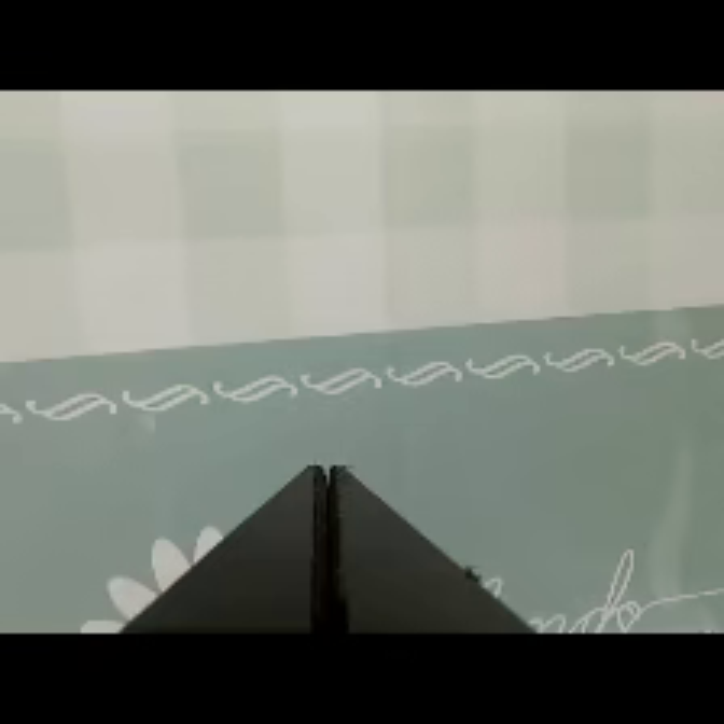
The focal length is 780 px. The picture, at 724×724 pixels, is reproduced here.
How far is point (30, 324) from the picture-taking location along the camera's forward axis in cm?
28.4

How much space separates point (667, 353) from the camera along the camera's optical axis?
34.2cm

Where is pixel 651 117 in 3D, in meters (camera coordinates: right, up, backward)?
(0.130, 0.107, -0.322)

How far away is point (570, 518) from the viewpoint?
34.3 centimetres

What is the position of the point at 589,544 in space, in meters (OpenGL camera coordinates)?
(0.113, -0.076, -0.347)

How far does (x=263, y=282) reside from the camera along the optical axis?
30.0cm

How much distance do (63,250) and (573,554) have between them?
0.249 metres

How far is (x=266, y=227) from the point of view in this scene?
29.7 centimetres

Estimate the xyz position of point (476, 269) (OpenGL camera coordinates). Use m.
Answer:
(0.057, 0.043, -0.317)

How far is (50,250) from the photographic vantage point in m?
0.281

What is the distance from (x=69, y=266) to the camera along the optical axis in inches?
11.16

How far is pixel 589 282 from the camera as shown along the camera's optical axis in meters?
0.329

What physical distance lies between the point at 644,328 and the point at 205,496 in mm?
201

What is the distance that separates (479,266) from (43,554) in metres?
0.206

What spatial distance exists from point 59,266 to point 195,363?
6.1 centimetres

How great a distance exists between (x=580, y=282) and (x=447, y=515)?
0.114 m

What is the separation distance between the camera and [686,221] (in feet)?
1.095

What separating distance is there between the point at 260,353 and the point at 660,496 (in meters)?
0.194
